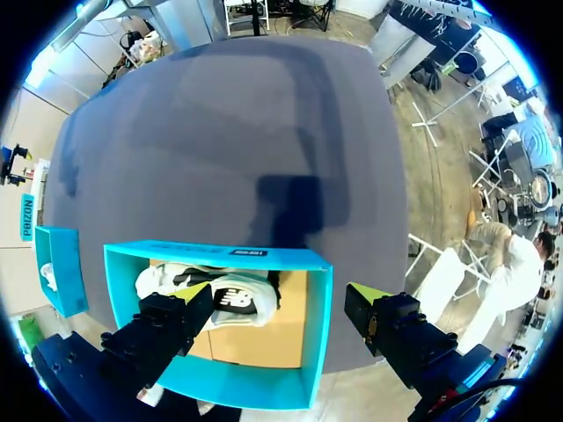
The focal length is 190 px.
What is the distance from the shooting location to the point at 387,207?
358 millimetres

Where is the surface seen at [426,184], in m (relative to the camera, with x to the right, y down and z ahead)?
(1.184, -0.252, 1.153)

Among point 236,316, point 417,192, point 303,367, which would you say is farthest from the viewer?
point 417,192

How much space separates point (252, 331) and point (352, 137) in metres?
0.473

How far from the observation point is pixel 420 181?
45.39 inches

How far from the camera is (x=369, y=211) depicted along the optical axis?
35.7 centimetres

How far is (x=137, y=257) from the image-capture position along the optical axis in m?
0.303

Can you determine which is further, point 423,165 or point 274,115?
point 423,165

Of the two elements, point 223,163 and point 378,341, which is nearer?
point 378,341

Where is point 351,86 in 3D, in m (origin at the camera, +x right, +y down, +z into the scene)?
(0.187, -0.338, 0.376)

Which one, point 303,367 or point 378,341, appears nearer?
point 378,341

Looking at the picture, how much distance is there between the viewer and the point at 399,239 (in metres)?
0.354

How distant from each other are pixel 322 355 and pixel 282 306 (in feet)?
0.486

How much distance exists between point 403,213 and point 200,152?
1.553 feet

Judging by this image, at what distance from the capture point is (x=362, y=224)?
35.5 centimetres

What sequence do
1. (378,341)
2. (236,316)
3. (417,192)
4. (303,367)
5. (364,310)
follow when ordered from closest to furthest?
(378,341), (364,310), (236,316), (303,367), (417,192)

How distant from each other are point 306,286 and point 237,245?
0.157 m

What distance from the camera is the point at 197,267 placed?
11.79 inches

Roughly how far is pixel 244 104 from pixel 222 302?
0.420 m

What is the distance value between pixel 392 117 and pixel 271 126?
32.0 centimetres

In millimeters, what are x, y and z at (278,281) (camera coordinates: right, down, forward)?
(-4, 128, 343)

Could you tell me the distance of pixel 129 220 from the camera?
0.353 metres

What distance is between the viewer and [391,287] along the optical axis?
347mm
